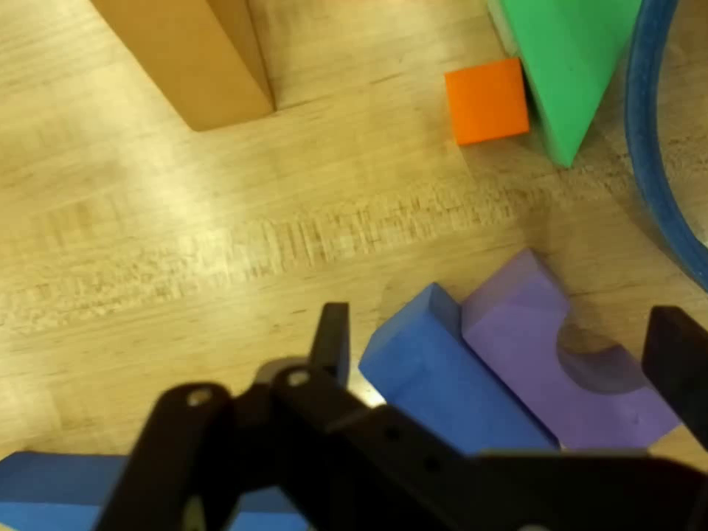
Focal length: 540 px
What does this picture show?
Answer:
Colorful blocks and part of a blue ring lie on a light wooden surface, with a black gripper reaching in from the bottom.
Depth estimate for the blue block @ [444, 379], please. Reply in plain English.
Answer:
I'd say 19cm.
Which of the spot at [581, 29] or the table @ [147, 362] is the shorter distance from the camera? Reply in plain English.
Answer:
The closer one is the spot at [581, 29].
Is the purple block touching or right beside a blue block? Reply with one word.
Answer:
Yes
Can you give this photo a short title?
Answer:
Colorful blocks beneath a black robot gripper.
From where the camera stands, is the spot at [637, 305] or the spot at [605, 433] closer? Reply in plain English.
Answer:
That's the spot at [605, 433].
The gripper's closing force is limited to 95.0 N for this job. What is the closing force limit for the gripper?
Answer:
The gripper's closing force is limited to 95.0 N.
